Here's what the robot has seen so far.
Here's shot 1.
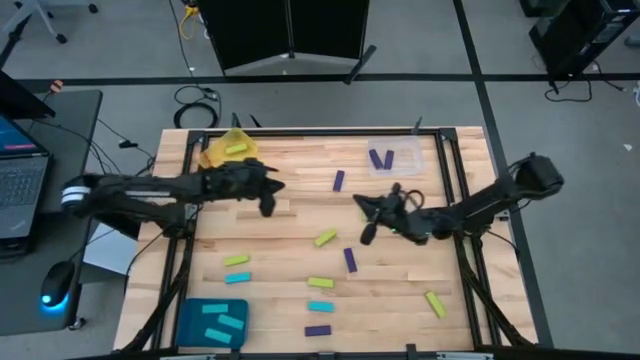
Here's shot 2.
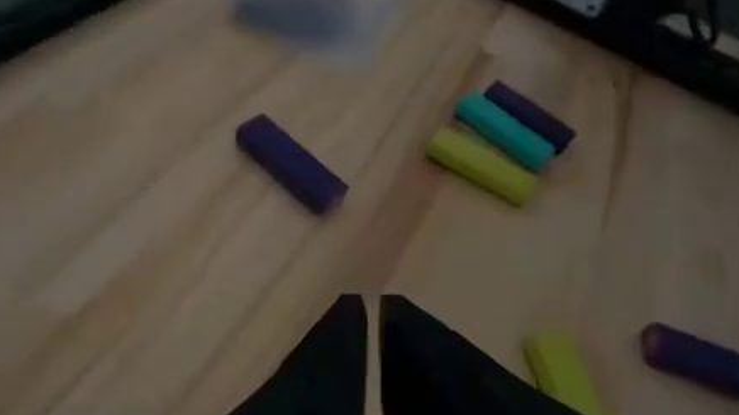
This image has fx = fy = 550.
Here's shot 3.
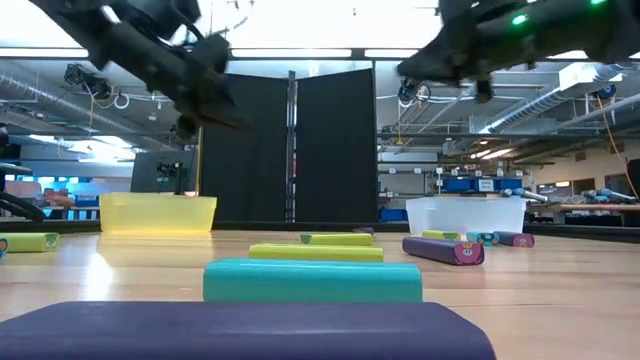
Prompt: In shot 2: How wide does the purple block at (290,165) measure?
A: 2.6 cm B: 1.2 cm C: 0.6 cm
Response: A

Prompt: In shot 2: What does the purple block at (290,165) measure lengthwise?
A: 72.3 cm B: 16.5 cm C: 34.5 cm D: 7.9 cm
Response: D

